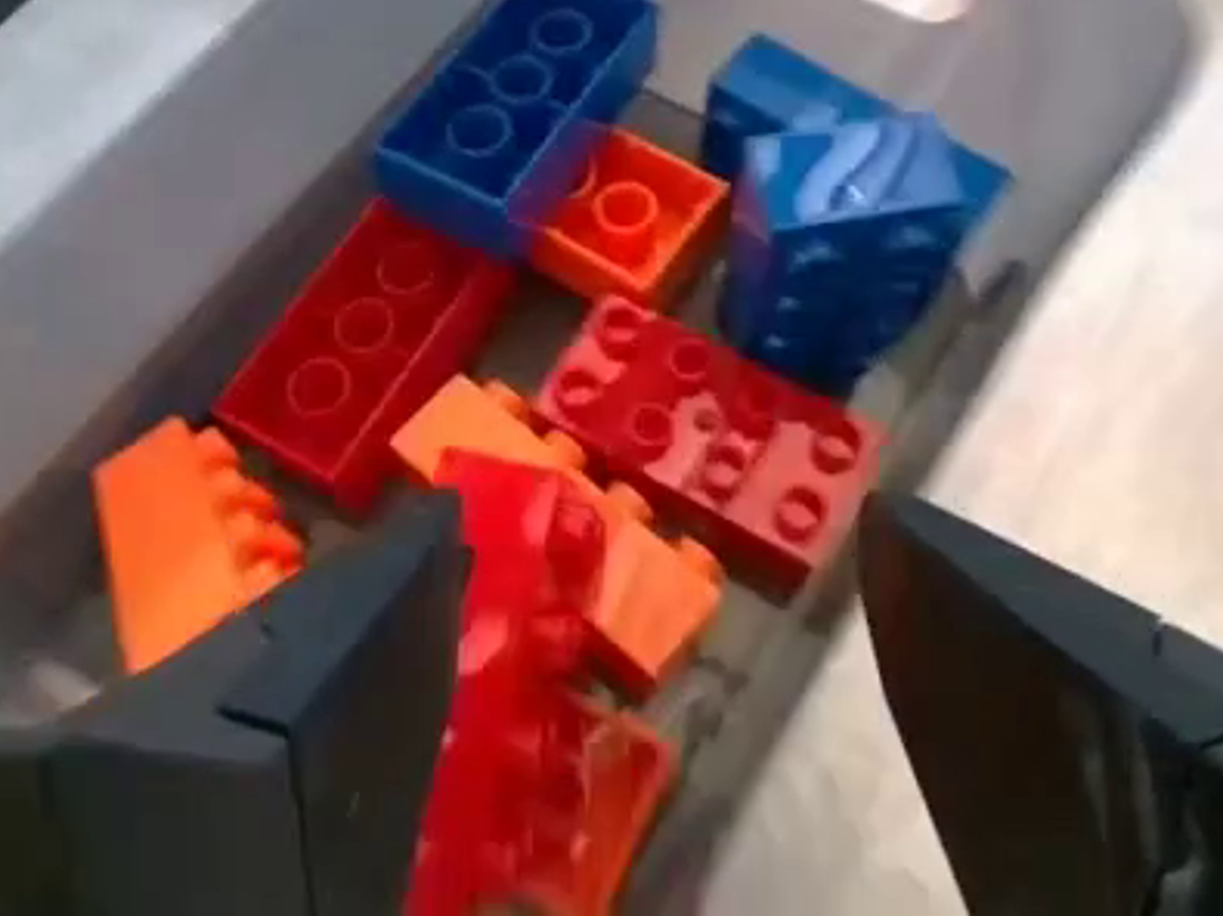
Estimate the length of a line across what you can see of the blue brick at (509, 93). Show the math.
True span ≈ 3.4 cm
Endpoints: (453, 53), (587, 149)
Span in the image = √((587 − 453)² + (149 − 53)²) = 165 px
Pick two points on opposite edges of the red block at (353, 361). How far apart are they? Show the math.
True span ≈ 5.8 cm
Endpoints: (285, 465), (438, 236)
Span in the image = √((438 − 285)² + (465 − 236)²) = 275 px
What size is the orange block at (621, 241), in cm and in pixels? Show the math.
True span ≈ 3.6 cm
Endpoints: (586, 296), (675, 158)
Span in the image = √((675 − 586)² + (296 − 158)²) = 164 px
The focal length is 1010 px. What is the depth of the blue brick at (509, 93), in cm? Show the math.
Depth = focal length × true span ÷ span in the image = 1010 × 3.4 ÷ 165 = 20.8 cm
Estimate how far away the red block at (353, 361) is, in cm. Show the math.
Depth = focal length × true span ÷ span in the image = 1010 × 5.8 ÷ 275 = 21.3 cm
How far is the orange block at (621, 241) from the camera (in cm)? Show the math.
Depth = focal length × true span ÷ span in the image = 1010 × 3.6 ÷ 164 = 22.2 cm
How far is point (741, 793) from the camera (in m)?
0.190
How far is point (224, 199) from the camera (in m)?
0.187
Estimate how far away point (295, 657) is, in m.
0.070
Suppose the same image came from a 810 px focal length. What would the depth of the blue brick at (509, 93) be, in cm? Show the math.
Depth = focal length × true span ÷ span in the image = 810 × 3.4 ÷ 165 = 16.7 cm
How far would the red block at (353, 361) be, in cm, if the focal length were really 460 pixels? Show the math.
Depth = focal length × true span ÷ span in the image = 460 × 5.8 ÷ 275 = 9.7 cm
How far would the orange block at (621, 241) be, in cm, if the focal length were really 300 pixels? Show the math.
Depth = focal length × true span ÷ span in the image = 300 × 3.6 ÷ 164 = 6.6 cm
